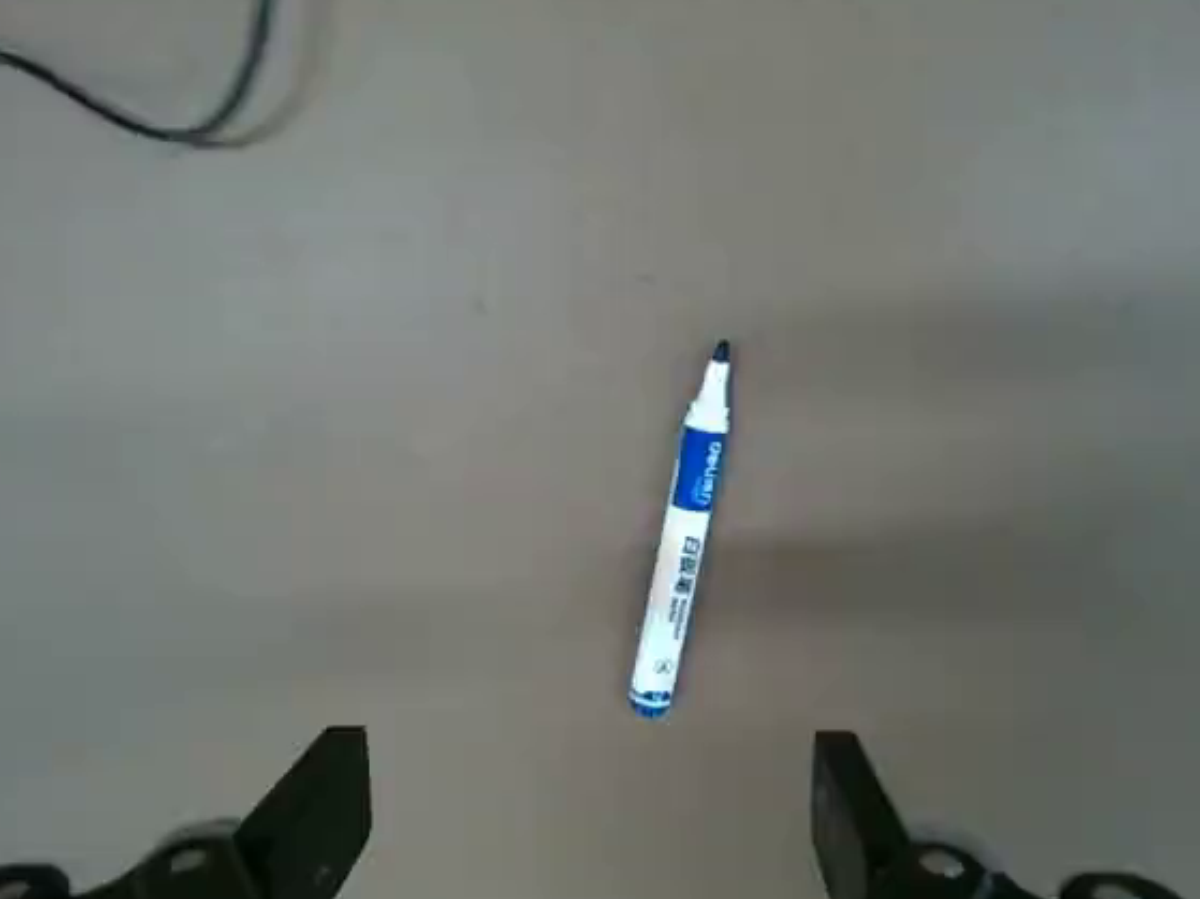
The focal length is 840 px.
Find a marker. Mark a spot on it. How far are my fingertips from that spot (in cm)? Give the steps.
Where the fingertips would meet: at (595, 749), depth ≈ 15.6 cm
Marker: at (709, 413), depth ≈ 27.8 cm
Forward = object depth - fingertip depth = 27.8 - 15.6 = 12.2 cm
Right of the fingertips ≈ 3.2 cm
Down from the fingertips ≈ -7.3 cm
Distance = sqrt(forward^2 + right^2 + down^2) = sqrt(12.2^2 + 3.2^2 + (-7.3)^2) = 14.6 cm
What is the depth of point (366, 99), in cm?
27.3
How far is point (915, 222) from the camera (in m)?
0.271
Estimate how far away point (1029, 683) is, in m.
0.302
